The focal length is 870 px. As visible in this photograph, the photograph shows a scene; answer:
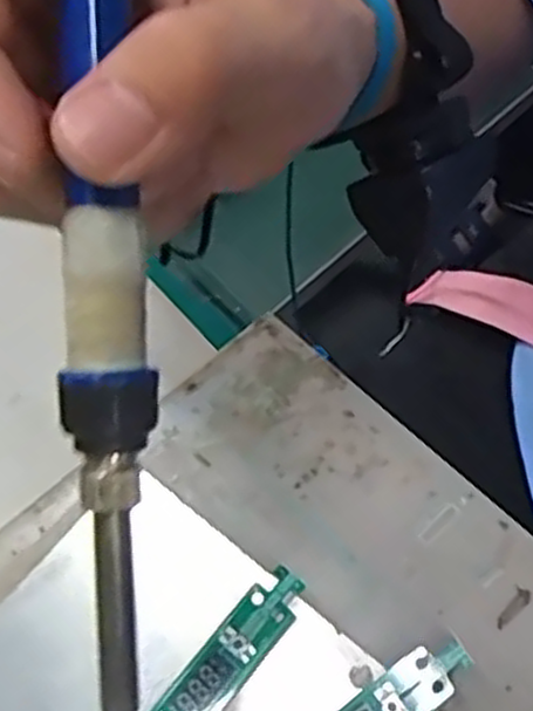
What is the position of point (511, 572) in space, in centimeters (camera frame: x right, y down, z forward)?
(6.8, 6.0, 23.6)

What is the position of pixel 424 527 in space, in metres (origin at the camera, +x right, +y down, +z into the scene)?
(0.046, 0.050, 0.248)

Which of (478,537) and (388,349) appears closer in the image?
(478,537)

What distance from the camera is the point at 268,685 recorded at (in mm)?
229

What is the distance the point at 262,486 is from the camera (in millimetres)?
265

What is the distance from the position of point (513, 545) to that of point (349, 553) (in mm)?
46

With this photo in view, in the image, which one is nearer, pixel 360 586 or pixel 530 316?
pixel 360 586

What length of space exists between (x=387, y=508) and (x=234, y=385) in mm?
66

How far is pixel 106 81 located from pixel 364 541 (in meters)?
0.15

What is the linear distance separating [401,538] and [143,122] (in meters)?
0.14

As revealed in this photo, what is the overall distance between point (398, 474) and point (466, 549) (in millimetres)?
30

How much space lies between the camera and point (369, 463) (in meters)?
0.26

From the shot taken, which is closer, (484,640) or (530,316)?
(484,640)

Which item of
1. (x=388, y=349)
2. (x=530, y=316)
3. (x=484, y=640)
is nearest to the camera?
(x=484, y=640)

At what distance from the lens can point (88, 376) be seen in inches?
6.94

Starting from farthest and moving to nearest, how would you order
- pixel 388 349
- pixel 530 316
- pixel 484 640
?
pixel 388 349, pixel 530 316, pixel 484 640

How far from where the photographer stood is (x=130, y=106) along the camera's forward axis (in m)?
0.16

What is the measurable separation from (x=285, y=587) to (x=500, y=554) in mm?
61

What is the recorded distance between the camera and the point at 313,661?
0.751 ft

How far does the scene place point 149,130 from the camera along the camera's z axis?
16.5cm

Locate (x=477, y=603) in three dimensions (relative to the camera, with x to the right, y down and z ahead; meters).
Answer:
(0.058, 0.068, 0.234)

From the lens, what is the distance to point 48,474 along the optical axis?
0.28 meters

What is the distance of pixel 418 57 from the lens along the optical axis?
28.5cm
